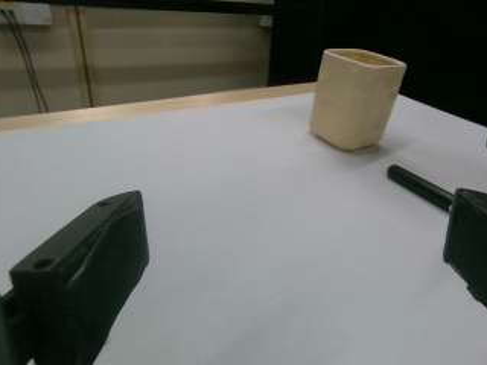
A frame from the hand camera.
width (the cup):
93 mm
